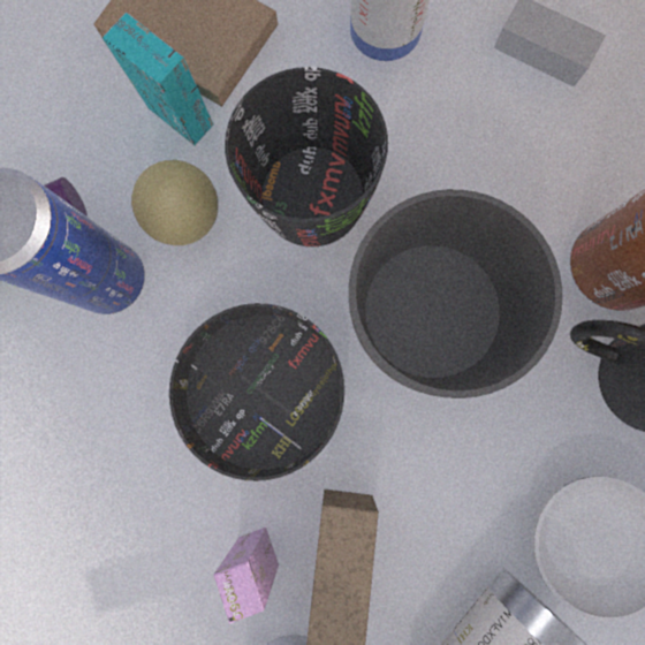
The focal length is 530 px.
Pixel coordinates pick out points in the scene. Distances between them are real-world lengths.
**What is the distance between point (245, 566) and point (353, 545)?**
approx. 6cm

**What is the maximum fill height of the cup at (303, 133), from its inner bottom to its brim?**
approx. 8cm

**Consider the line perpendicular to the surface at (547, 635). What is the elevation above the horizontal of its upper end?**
approx. 81 degrees

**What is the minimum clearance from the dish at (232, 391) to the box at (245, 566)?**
approx. 3cm

